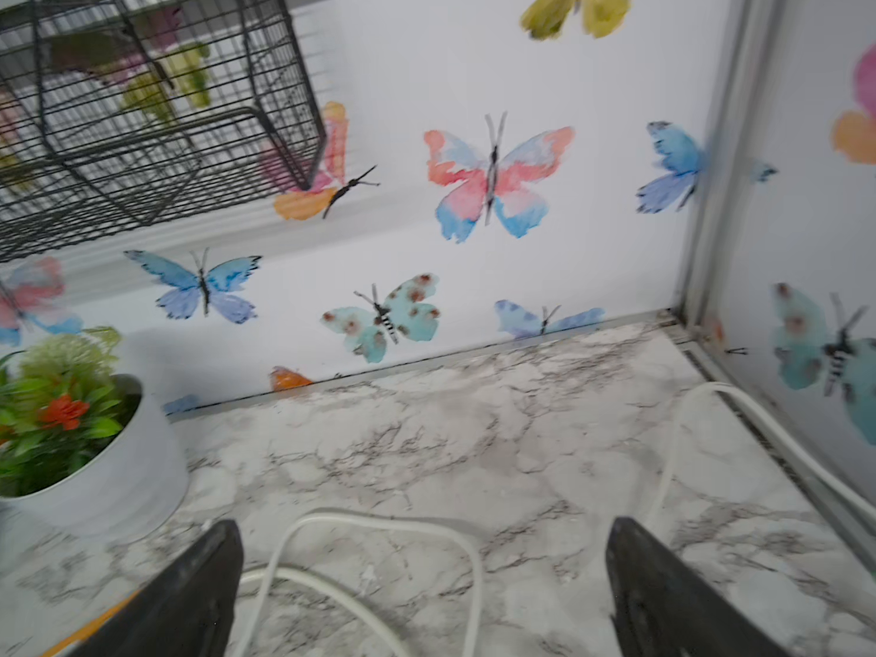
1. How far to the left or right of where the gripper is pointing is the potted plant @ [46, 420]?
Left 0.289 m.
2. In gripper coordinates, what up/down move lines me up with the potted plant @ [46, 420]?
Down 0.116 m.
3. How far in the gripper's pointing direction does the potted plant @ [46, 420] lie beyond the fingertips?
0.178 m.
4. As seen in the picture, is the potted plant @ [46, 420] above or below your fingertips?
Above.
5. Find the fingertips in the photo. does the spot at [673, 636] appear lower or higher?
Lower.
